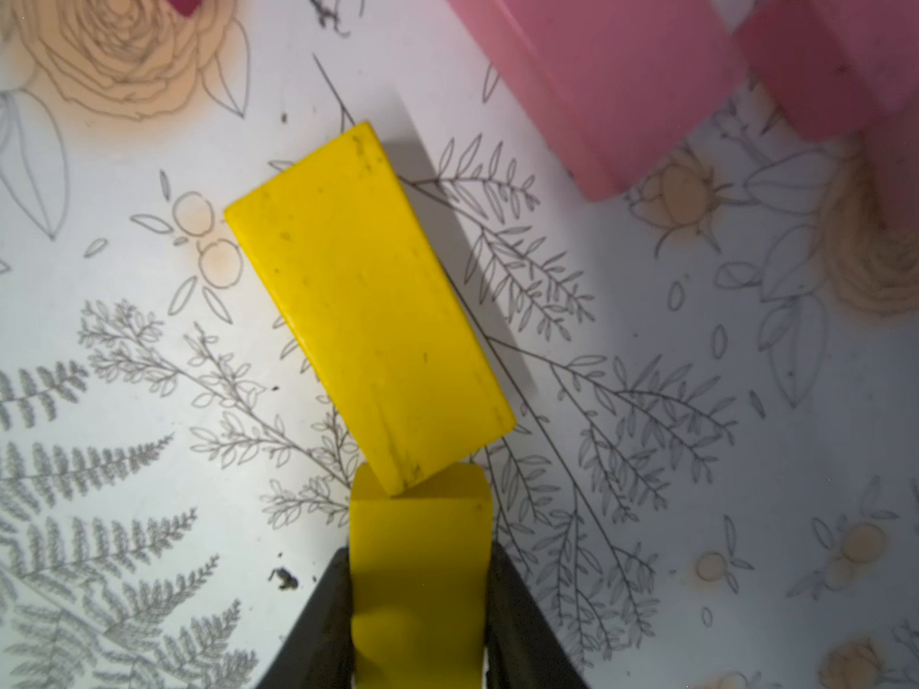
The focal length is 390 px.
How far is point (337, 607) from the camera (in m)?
0.076
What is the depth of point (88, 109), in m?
0.078
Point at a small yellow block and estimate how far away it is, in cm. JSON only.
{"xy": [419, 555], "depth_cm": 7.8}
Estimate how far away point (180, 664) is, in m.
0.102
